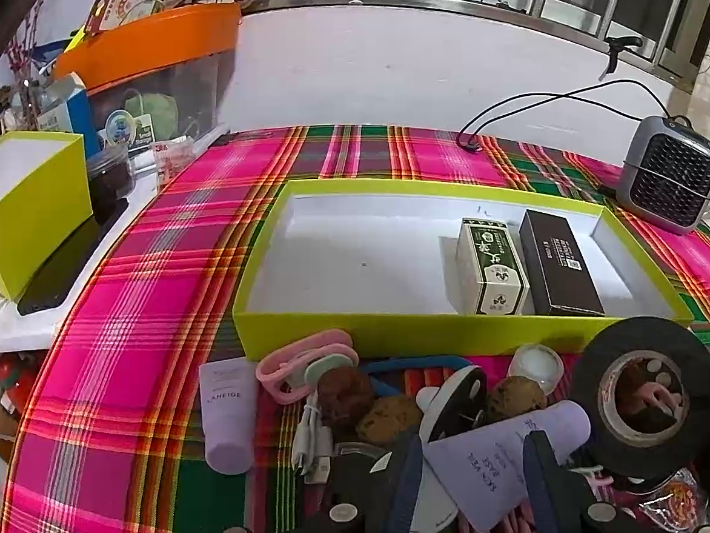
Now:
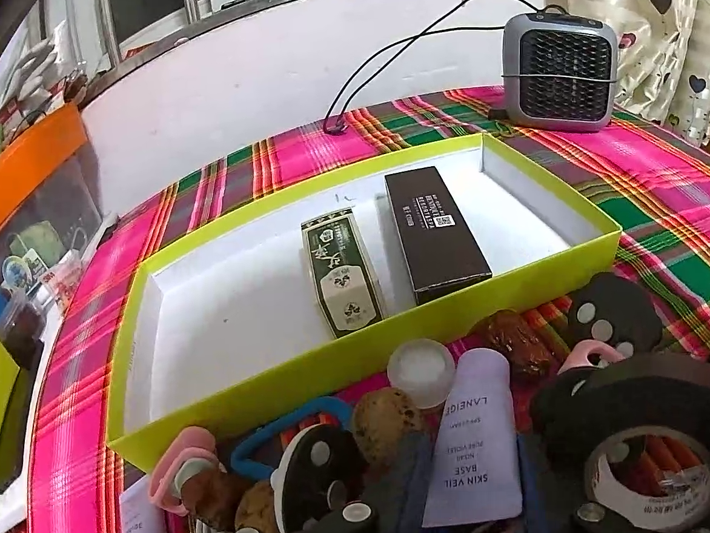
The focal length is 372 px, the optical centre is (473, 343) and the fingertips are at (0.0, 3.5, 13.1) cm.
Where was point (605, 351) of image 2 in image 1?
[664, 394]
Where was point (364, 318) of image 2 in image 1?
[503, 309]
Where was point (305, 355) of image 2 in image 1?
[451, 317]
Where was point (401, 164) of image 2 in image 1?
[536, 204]
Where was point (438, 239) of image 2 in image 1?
[569, 276]
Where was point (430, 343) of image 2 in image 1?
[550, 350]
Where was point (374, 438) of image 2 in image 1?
[506, 398]
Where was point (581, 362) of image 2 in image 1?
[648, 395]
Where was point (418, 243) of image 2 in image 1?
[554, 272]
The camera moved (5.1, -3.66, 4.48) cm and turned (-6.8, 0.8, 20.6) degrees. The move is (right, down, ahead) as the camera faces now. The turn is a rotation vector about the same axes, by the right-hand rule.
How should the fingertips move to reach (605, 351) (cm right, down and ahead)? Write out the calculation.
In image 1: (664, 394)
Lens distortion: large, but it mostly cancels out here
Without the rotation = (664, 394) rotated by (6.8, -0.8, -20.6) degrees = (656, 281)
Disparity in y = 281 - 351 = -70 px
Pixels from centre = 281 - 343 = -62 px
Depth = (focal length * move down - pixels from centre * move ahead) / disparity = (372 * (-3.66) - (-62) * 4.48) / (-70) = (-1361.52 - (-277.76)) / (-70) = -1083.76 / (-70) = 15.5 cm
Right of the camera ~ 5.7 cm
Down from the camera ~ 0.4 cm
Offset = (right, down, depth) - fingertips = (5.7, 0.4, 15.5) - (0.0, 3.5, 13.1) = (5.7, -3.1, 2.4) cm
Would closing now pinch that exact spot? no
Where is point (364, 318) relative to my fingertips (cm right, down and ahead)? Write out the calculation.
In image 1: (503, 309)
Lens distortion: small
Without the rotation = (503, 309) rotated by (6.8, -0.8, -20.6) degrees = (476, 257)
Disparity in x = 476 - 364 = 112 px
Pixels from centre = 476 - 473 = 3 px
Depth = (focal length * move right - pixels from centre * move ahead) / disparity = (372 * 5.1 - 3 * 4.48) / 112 = (1897.2 - 13.44) / 112 = 1883.76 / 112 = 16.8 cm
Right of the camera ~ -5.1 cm
Down from the camera ~ -1.2 cm
Offset = (right, down, depth) - fingertips = (-5.1, -1.2, 16.8) - (0.0, 3.5, 13.1) = (-5.1, -4.7, 3.7) cm
Would closing now pinch that exact spot? no
